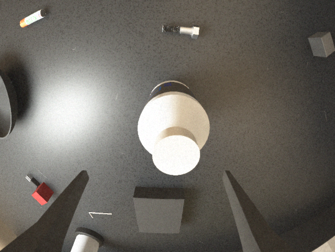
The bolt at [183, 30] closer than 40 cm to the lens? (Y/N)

Y

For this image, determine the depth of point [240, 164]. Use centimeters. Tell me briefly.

The depth of point [240, 164] is 26.0 cm.

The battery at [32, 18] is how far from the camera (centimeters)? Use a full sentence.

From where the picture was taken, the battery at [32, 18] is about 14.7 cm away.

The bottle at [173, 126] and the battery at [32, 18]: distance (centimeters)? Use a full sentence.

The distance separating the bottle at [173, 126] and the battery at [32, 18] is roughly 26.6 cm.

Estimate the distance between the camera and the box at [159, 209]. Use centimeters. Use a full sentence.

The image puts the box at [159, 209] at a depth of 26.2 cm.

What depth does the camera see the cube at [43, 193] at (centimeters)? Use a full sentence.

The distance from the camera to the cube at [43, 193] is 26.7 cm.

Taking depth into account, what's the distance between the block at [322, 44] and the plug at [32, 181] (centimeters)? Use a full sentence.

The straight-line distance between the block at [322, 44] and the plug at [32, 181] is 61.8 cm.

